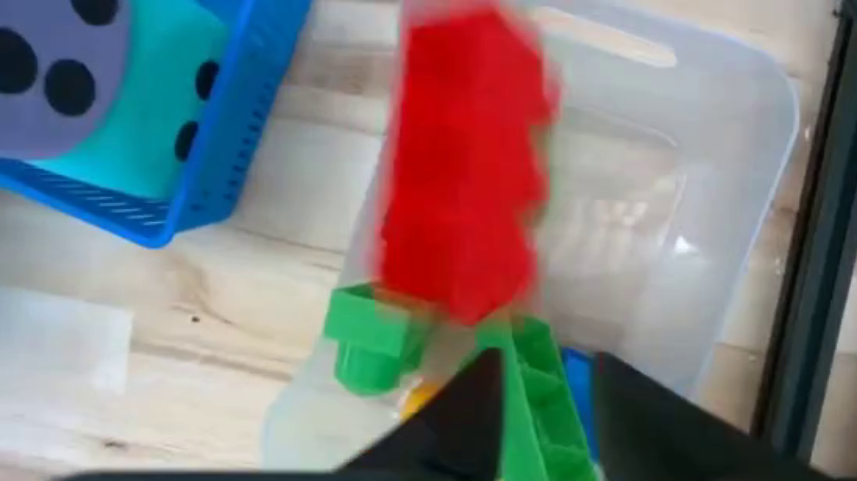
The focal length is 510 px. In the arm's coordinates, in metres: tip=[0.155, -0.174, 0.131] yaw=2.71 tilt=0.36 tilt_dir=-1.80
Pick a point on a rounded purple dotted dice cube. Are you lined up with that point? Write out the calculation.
Rounded purple dotted dice cube: pixel (39, 63)
Where the gripper would land: (544, 325)
Gap right in the picture ≈ -0.145 m
Gap up in the picture ≈ 0.082 m
Picture right, in the arm's axes = (cos(yaw), sin(yaw)) = (cos(2.71), sin(2.71)) = (-0.908, 0.418)
Picture up, in the arm's axes = (-sin(yaw), cos(yaw)) = (-0.418, -0.908)
Move = gap right × picture right + gap up × picture up = -0.145 × (-0.908, 0.418) + 0.082 × (-0.418, -0.908) = (0.097, -0.135) m
Goal = tip + move = (0.155, -0.174) + (0.097, -0.135) = (0.252, -0.309) m
Length of the move = √(0.097² + (-0.135)²) = 0.166 m
Lined up (within 0.02 m)? 0.166 ≥ 0.02, so no
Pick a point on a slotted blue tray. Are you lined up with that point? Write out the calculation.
Slotted blue tray: pixel (234, 111)
Where the gripper would land: (544, 325)
Gap right in the picture ≈ -0.137 m
Gap up in the picture ≈ 0.094 m
Picture right, in the arm's axes = (cos(yaw), sin(yaw)) = (cos(2.71), sin(2.71)) = (-0.908, 0.418)
Picture up, in the arm's axes = (-sin(yaw), cos(yaw)) = (-0.418, -0.908)
Move = gap right × picture right + gap up × picture up = -0.137 × (-0.908, 0.418) + 0.094 × (-0.418, -0.908) = (0.085, -0.143) m
Goal = tip + move = (0.155, -0.174) + (0.085, -0.143) = (0.240, -0.317) m
Length of the move = √(0.085² + (-0.143)²) = 0.166 m
Lined up (within 0.02 m)? 0.166 ≥ 0.02, so no
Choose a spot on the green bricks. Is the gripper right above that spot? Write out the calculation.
Green bricks: pixel (369, 336)
Where the gripper would land: (544, 325)
Gap right in the picture ≈ -0.066 m
Gap up in the picture ≈ -0.002 m
Picture right, in the arm's axes = (cos(yaw), sin(yaw)) = (cos(2.71), sin(2.71)) = (-0.908, 0.418)
Picture up, in the arm's axes = (-sin(yaw), cos(yaw)) = (-0.418, -0.908)
Move = gap right × picture right + gap up × picture up = -0.066 × (-0.908, 0.418) + (-0.002) × (-0.418, -0.908) = (0.061, -0.026) m
Goal = tip + move = (0.155, -0.174) + (0.061, -0.026) = (0.216, -0.200) m
Length of the move = √(0.061² + (-0.026)²) = 0.066 m
Lined up (within 0.02 m)? 0.066 ≥ 0.02, so no
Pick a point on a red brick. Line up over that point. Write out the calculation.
Red brick: pixel (465, 172)
Where the gripper would land: (544, 325)
Gap right in the picture ≈ -0.026 m
Gap up in the picture ≈ 0.053 m
Picture right, in the arm's axes = (cos(yaw), sin(yaw)) = (cos(2.71), sin(2.71)) = (-0.908, 0.418)
Picture up, in the arm's axes = (-sin(yaw), cos(yaw)) = (-0.418, -0.908)
Move = gap right × picture right + gap up × picture up = -0.026 × (-0.908, 0.418) + 0.053 × (-0.418, -0.908) = (0.001, -0.059) m
Goal = tip + move = (0.155, -0.174) + (0.001, -0.059) = (0.156, -0.233) m
Length of the move = √(0.001² + (-0.059)²) = 0.059 m
Already lined up (within 0.02 m)? 0.059 ≥ 0.02, so no
